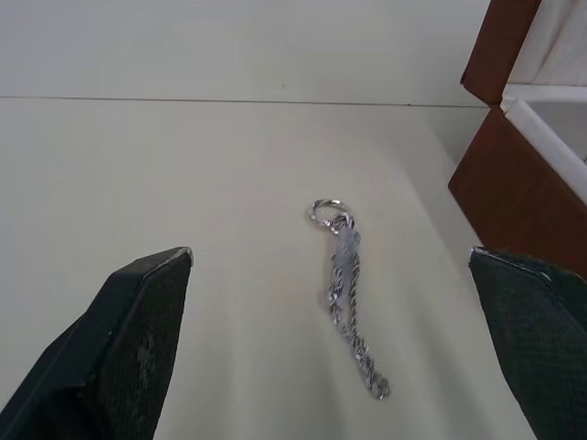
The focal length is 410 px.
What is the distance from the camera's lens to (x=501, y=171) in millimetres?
182

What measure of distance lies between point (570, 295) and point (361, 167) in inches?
6.34

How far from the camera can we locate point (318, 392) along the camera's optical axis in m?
0.138

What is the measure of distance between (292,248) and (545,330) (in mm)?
117

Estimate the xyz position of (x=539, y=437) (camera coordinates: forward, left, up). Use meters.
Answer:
(0.073, -0.045, -0.040)

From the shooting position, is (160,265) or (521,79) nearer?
(160,265)

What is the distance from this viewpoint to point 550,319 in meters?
0.070

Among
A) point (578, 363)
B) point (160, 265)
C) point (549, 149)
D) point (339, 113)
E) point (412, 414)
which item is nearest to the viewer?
point (578, 363)

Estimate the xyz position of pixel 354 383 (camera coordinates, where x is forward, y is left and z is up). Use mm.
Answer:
(142, -22, -58)

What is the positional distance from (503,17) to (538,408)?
0.165 meters

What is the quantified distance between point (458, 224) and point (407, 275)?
0.158ft

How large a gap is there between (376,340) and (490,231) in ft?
0.269

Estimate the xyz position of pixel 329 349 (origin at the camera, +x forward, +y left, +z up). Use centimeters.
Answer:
(14.9, -1.3, -4.8)

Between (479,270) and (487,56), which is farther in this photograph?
(487,56)

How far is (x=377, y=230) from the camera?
7.61 inches

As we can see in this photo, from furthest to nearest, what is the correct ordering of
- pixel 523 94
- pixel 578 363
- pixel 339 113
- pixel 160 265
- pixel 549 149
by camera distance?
pixel 339 113
pixel 523 94
pixel 549 149
pixel 160 265
pixel 578 363

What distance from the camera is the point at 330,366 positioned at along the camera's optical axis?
0.145 meters

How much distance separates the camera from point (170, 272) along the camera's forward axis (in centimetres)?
8.8

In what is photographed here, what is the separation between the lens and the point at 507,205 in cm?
18.0

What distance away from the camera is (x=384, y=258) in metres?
0.182

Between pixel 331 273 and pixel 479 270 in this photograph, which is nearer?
pixel 479 270

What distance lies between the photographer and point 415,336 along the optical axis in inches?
6.21

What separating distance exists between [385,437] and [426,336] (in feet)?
0.142
